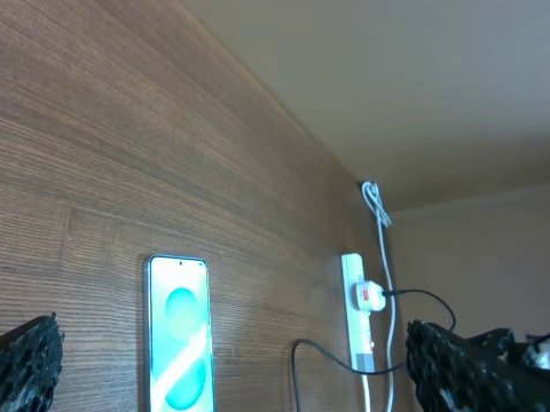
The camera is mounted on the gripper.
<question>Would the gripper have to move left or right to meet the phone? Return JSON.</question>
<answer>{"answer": "left"}</answer>
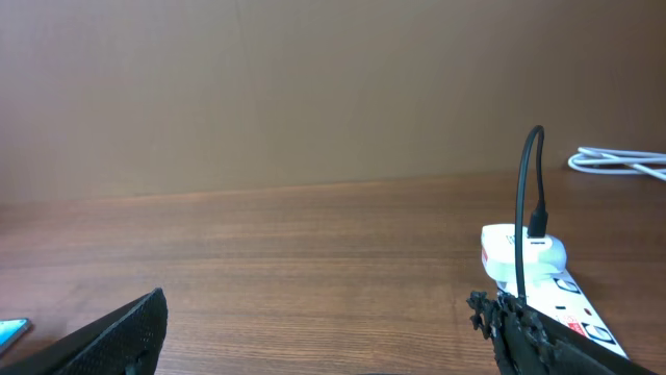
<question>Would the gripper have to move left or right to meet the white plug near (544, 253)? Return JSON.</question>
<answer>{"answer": "right"}</answer>
